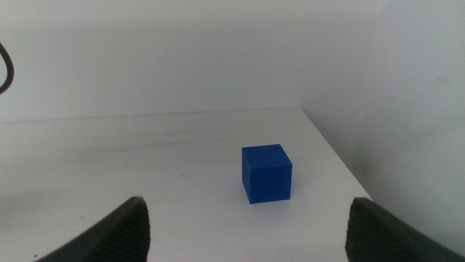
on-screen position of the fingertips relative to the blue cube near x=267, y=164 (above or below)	below
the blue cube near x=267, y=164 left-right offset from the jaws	right 32 mm
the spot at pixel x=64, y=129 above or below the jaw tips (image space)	above
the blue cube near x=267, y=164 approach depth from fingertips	245 mm
